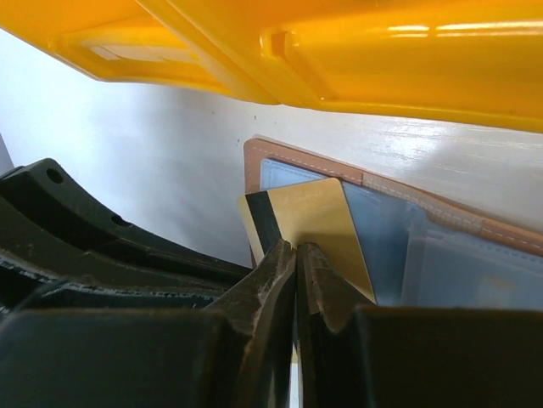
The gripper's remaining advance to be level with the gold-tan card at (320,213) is 7 mm.
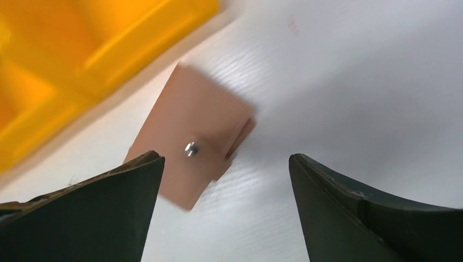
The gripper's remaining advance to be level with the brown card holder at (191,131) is 45 mm.
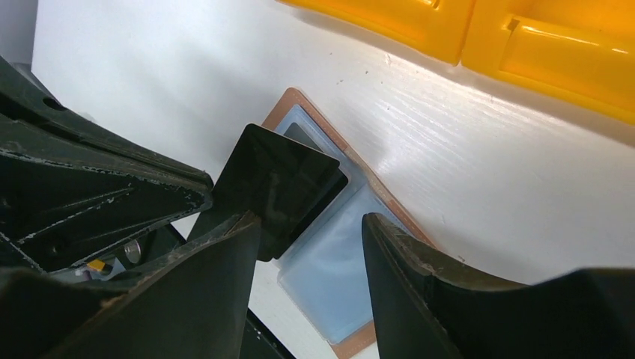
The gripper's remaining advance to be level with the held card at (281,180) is 24 mm.
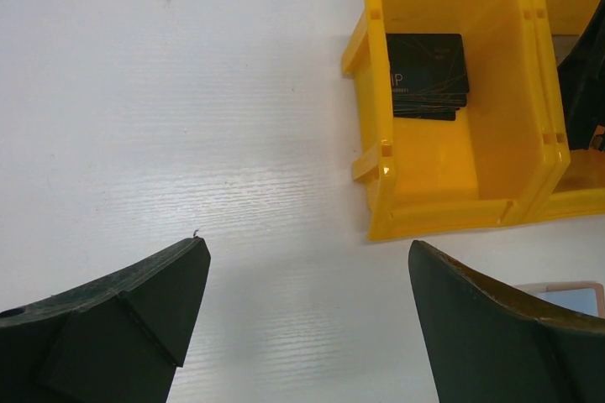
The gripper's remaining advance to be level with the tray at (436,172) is 135 mm.
